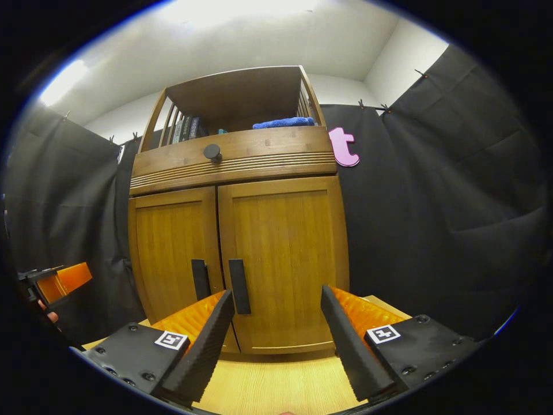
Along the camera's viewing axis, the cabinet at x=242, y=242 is 40.1 cm out.
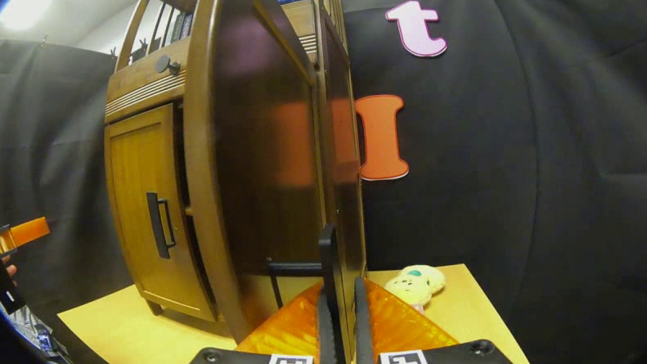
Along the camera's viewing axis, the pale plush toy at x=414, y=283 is 30.1 cm out.
